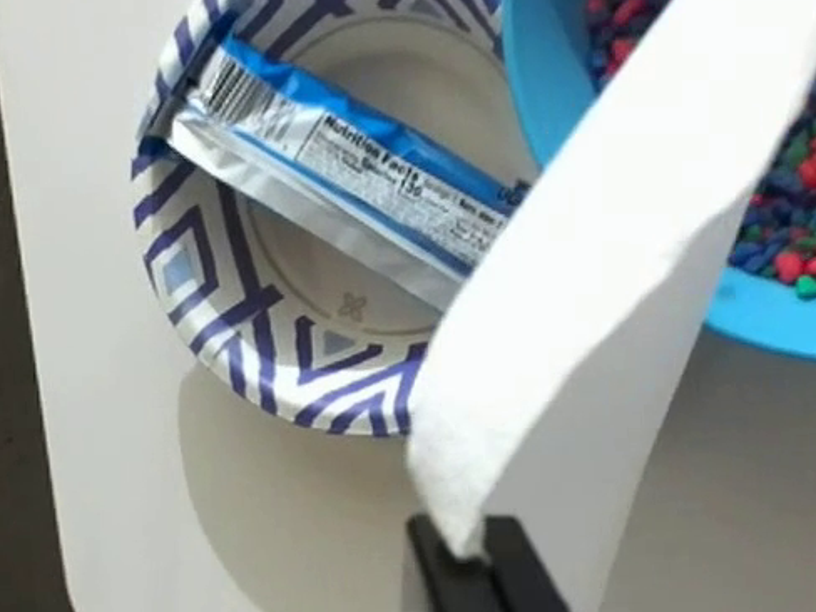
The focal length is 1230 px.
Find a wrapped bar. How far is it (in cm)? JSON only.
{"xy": [348, 163], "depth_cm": 35.7}
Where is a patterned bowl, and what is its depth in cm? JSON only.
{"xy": [244, 306], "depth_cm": 39.6}
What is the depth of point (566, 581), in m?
0.176
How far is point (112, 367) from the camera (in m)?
0.461
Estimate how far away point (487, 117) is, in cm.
36.3
